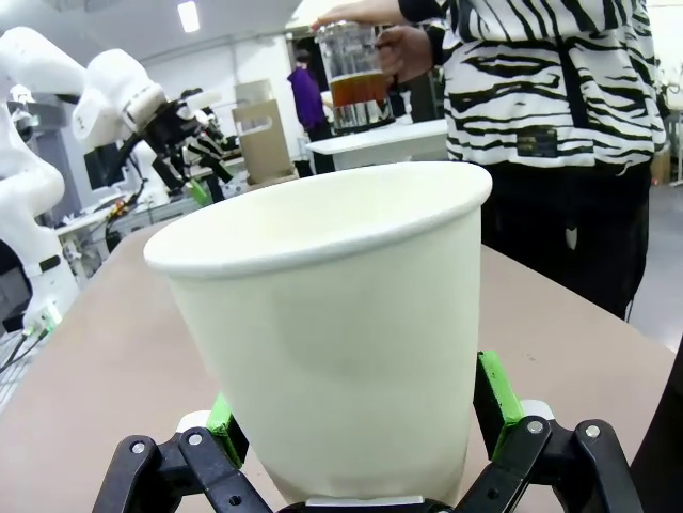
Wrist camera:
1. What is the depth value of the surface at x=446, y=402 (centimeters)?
8.2 centimeters
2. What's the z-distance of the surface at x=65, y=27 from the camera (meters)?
2.445 meters
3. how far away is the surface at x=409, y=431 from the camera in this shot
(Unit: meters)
0.079 meters
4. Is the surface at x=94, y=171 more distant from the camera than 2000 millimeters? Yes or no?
yes
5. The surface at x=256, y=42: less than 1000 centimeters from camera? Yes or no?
yes
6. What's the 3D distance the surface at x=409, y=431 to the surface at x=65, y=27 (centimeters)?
416.6 centimeters
